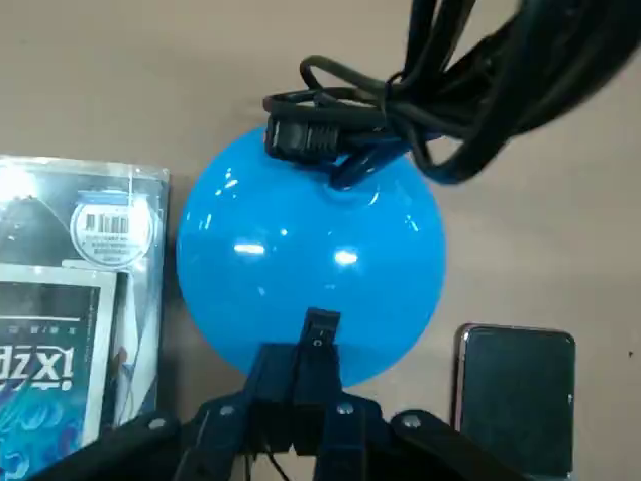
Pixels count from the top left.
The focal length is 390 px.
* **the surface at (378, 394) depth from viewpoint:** 8.2 inches
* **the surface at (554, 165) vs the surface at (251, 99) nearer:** The surface at (251, 99)
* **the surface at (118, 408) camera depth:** 6.8 inches
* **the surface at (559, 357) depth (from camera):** 8.9 inches
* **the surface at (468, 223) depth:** 8.9 inches
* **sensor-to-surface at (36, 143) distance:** 7.2 inches
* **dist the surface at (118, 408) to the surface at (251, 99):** 6.4 inches
